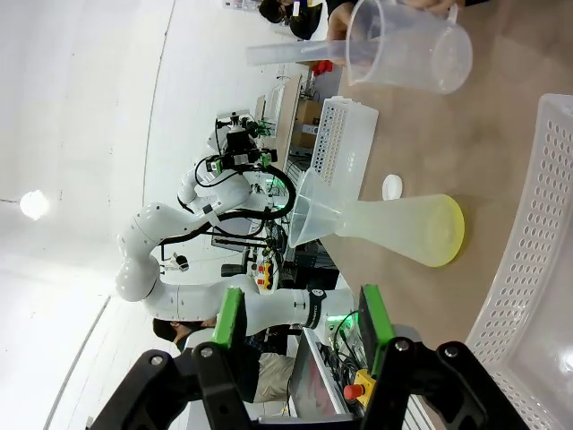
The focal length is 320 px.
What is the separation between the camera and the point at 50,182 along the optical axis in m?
3.860

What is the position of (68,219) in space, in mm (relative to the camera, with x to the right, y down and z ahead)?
(-3316, 3, 4097)

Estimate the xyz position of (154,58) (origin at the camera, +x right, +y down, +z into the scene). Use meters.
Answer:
(-1.824, -2.175, 3.770)

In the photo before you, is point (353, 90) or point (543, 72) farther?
point (353, 90)

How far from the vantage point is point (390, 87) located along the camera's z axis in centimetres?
63.8

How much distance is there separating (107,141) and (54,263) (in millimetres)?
1829

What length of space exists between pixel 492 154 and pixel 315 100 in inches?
173.04

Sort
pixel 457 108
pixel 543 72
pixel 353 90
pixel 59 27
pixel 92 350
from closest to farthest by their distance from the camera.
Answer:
pixel 543 72 → pixel 457 108 → pixel 353 90 → pixel 92 350 → pixel 59 27

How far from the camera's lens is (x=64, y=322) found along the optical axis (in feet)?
9.079

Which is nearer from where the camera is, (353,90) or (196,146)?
(353,90)

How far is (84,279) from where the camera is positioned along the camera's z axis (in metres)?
3.454

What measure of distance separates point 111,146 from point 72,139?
629 millimetres

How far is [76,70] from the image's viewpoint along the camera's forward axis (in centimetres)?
349.5

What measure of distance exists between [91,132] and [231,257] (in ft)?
9.067

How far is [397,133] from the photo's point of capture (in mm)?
603

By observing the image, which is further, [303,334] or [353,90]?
[303,334]

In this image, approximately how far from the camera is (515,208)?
0.310 meters

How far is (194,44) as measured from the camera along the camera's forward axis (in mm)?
3848

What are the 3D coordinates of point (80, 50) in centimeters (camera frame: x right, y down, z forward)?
(-291.4, -234.9, 341.9)

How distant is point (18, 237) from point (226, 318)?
5.307 m

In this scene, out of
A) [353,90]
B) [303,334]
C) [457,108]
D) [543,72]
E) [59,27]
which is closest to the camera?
[543,72]

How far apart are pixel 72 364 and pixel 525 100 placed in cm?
349.5

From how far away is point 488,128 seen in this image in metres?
0.360
